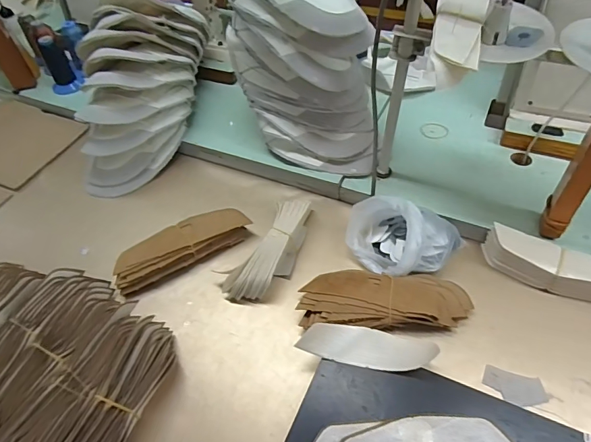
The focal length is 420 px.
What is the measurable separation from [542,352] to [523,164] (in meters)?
0.33

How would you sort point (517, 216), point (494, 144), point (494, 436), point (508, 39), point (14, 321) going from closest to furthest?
point (494, 436) → point (508, 39) → point (14, 321) → point (517, 216) → point (494, 144)

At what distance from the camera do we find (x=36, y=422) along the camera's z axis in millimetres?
461

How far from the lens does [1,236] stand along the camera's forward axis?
72.6cm

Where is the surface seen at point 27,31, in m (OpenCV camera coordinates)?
(-0.607, -0.431, 0.946)

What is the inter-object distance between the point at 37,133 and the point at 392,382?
3.621 feet

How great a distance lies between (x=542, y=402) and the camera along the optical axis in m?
0.47

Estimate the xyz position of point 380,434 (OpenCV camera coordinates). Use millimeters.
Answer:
(91, 228, 444)

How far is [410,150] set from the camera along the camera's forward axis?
0.72m

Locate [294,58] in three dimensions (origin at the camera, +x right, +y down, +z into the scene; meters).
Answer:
(-0.001, -0.237, 0.606)

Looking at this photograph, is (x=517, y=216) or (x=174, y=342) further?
(x=517, y=216)

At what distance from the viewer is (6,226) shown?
29.12 inches

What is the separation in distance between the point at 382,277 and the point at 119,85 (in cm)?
51.0

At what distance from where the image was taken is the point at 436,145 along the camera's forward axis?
28.74 inches

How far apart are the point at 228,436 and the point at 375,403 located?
0.563 feet

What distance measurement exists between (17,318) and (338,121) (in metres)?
0.54

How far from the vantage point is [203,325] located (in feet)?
1.88

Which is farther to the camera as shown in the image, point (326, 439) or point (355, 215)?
point (355, 215)

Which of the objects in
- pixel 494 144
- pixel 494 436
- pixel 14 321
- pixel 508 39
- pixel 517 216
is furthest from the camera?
pixel 494 144

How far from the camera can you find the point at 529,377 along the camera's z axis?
49.3 centimetres

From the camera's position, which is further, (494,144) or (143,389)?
(494,144)

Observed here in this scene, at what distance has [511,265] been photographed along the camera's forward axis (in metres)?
0.57

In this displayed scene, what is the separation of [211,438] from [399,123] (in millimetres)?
588
